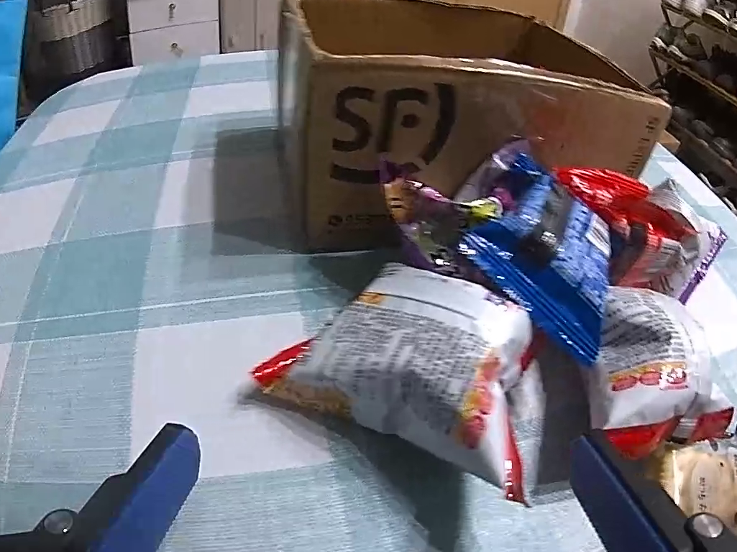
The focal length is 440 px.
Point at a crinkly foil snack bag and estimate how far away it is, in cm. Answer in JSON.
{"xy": [411, 383], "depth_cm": 16.5}
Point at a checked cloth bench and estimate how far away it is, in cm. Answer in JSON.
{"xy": [59, 311], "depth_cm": 22.5}
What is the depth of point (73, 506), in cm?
15.4
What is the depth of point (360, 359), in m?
0.178
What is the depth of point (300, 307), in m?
0.253
